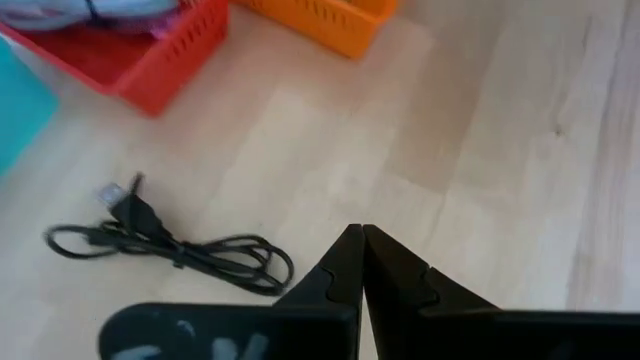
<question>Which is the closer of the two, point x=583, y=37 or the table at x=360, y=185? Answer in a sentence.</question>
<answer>Weighing point x=583, y=37 against the table at x=360, y=185 for camera distance, the nearer is the table at x=360, y=185.</answer>
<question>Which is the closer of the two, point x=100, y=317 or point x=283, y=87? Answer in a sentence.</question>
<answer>Weighing point x=100, y=317 against point x=283, y=87 for camera distance, the nearer is point x=100, y=317.</answer>
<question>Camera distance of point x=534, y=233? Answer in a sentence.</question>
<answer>From the lens, point x=534, y=233 is about 8.7 inches away.</answer>
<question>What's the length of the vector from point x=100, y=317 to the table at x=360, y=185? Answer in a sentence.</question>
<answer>The 3D distance between point x=100, y=317 and the table at x=360, y=185 comes to 6.9 inches.</answer>
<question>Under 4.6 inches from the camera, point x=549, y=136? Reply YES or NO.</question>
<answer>NO.</answer>
